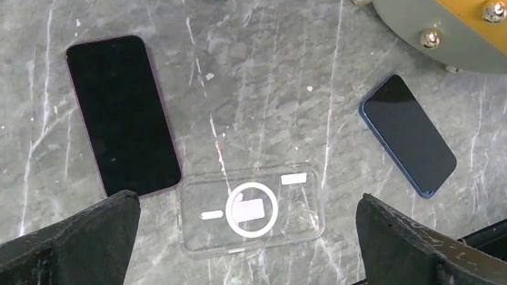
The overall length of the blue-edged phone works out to 14.8 cm.
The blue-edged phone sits 47.4 cm from the camera.
